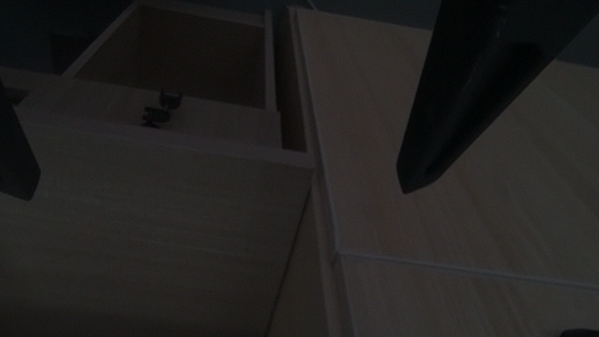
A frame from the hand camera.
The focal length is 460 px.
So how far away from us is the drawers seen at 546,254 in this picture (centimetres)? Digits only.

43

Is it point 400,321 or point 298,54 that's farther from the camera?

point 298,54

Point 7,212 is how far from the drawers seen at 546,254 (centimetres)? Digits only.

53

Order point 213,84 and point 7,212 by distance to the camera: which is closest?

point 7,212

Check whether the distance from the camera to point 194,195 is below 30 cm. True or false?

false

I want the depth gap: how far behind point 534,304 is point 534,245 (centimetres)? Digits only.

6

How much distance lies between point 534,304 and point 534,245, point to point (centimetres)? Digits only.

8

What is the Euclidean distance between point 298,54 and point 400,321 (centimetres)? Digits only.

53

